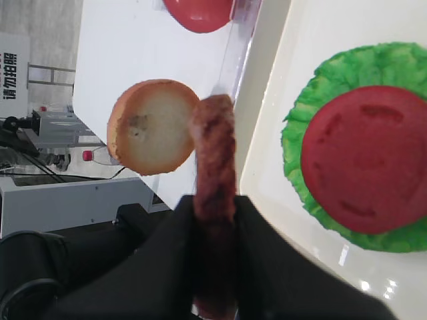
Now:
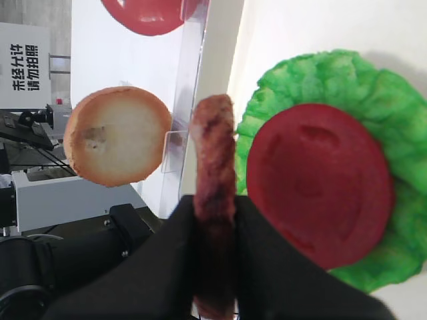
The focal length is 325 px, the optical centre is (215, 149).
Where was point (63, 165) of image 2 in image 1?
[49, 172]
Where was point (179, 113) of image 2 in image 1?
hidden
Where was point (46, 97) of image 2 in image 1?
[23, 106]
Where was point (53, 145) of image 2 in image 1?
[38, 151]
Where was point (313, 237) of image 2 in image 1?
[373, 203]
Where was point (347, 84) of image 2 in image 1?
[406, 70]
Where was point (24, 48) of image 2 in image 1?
[2, 56]
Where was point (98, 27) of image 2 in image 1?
[115, 30]
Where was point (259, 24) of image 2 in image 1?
[305, 25]
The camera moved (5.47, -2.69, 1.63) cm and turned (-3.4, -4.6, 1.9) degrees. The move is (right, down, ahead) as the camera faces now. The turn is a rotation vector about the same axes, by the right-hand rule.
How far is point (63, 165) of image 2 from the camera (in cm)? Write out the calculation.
Same point in image 1: (49, 172)
Lens distortion: small
With the camera's turn undone = (49, 172) rotated by (3.4, 4.6, -1.9) degrees = (82, 157)
Disparity in x = 82 − 63 = 19 px
Pixels from centre = 82 − 215 = -133 px
Depth = (focal length × move right − pixels from centre × move ahead) ÷ disparity = (325 × 5.47 − (-133) × 1.63) ÷ 19 = (1777.75 − (-216.79)) ÷ 19 = 1994.54 ÷ 19 = 105.0 cm
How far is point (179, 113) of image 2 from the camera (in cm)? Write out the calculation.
Same point in image 1: hidden, so can't triangulate
Depth by eye ≈ 27.0 cm
